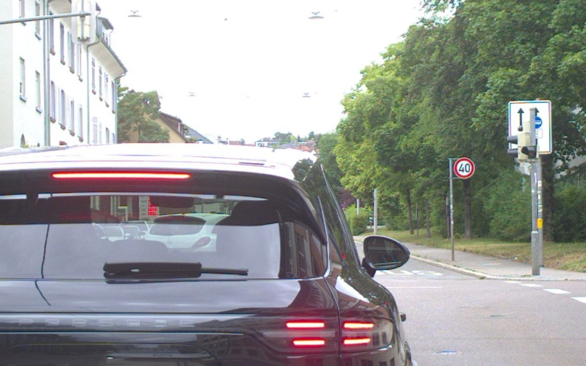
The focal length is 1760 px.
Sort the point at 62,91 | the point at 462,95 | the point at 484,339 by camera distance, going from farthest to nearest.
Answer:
the point at 62,91 > the point at 462,95 > the point at 484,339

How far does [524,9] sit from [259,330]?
132ft

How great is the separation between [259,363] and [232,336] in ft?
0.42

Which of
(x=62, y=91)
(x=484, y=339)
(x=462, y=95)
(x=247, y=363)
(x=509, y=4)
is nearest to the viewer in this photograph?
(x=247, y=363)

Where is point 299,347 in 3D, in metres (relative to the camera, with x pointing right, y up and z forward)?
(0.02, -0.51, 5.44)

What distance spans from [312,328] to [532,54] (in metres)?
38.7

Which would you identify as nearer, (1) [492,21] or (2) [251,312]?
(2) [251,312]

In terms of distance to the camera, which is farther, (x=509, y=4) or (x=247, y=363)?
(x=509, y=4)

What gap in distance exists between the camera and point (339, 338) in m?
5.40

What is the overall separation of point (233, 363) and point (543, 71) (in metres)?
39.3

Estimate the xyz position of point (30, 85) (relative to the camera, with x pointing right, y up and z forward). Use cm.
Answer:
(-1023, 378, 6871)

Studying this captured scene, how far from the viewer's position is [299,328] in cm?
541

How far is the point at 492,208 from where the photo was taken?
76.0m

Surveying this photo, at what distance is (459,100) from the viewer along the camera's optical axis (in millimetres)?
55375

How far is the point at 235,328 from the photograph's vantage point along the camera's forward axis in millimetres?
5328

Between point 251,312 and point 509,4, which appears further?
point 509,4

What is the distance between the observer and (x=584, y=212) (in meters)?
60.7

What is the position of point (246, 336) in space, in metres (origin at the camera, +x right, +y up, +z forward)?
(-0.14, -0.46, 5.33)

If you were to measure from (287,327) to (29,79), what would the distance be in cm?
6431

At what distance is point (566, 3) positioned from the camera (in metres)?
43.6

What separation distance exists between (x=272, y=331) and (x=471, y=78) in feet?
168

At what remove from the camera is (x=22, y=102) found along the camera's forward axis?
2702 inches

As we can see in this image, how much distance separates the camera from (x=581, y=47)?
41.8 metres
